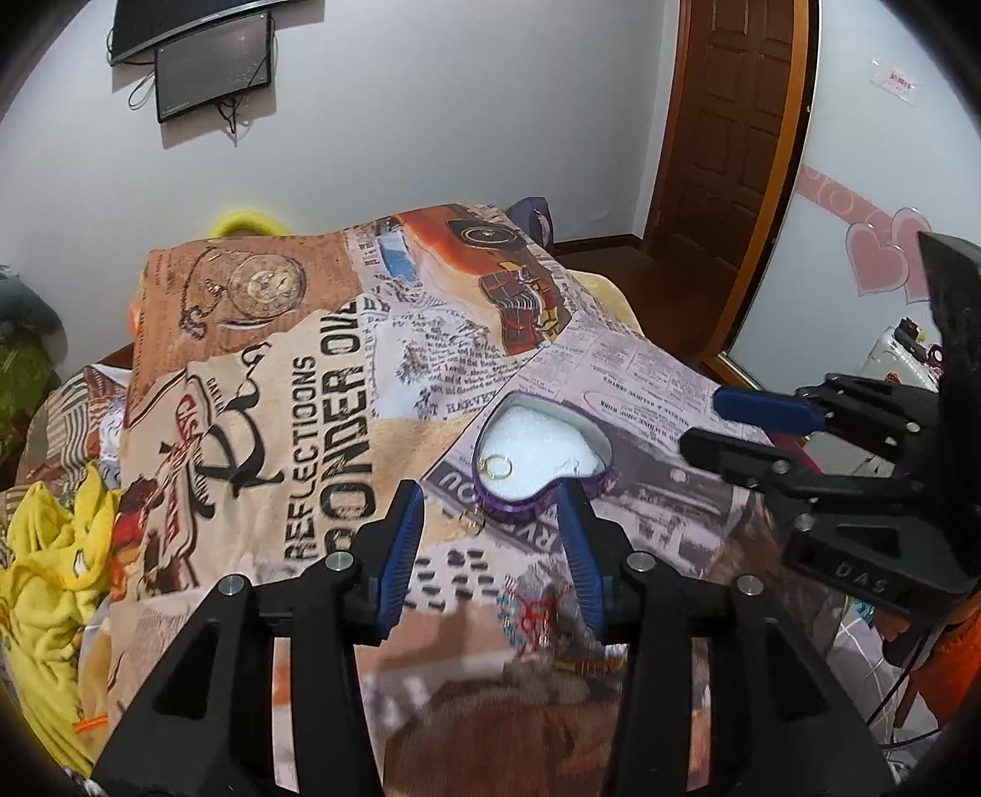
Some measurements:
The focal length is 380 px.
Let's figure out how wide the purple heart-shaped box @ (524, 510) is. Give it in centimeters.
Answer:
10.0 cm
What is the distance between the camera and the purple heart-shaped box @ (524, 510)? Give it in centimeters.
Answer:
23.6 cm
